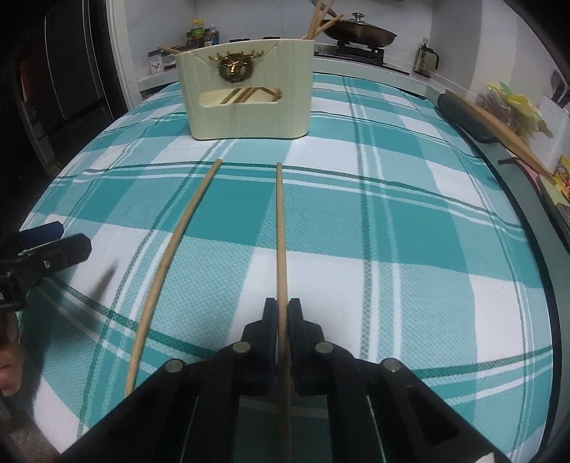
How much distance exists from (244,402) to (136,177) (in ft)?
0.85

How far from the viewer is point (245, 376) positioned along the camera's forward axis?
0.07 metres

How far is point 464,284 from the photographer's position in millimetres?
129

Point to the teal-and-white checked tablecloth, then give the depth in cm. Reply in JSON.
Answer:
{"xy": [410, 232], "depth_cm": 16.0}

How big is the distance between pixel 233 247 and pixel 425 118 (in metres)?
0.49

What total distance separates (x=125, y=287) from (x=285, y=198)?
5.85 inches

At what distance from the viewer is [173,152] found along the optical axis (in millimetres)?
240

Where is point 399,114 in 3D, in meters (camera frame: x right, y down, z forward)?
(0.232, -0.259, 0.326)

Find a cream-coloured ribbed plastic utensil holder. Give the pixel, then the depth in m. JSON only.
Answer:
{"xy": [249, 114], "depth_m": 0.219}

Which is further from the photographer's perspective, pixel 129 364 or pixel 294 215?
pixel 294 215

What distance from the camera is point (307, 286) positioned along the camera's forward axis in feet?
0.45

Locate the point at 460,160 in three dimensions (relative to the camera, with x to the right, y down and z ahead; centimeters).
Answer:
(28.4, -13.6, 24.0)

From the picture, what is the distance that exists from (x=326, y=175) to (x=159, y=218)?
0.16 metres

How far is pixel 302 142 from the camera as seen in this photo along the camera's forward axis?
23.9 cm

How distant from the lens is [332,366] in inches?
2.62

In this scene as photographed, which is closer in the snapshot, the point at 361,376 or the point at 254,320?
the point at 361,376

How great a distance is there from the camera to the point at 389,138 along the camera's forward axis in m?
0.26

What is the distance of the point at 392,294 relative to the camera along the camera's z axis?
0.13 m

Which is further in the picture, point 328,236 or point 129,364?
point 328,236
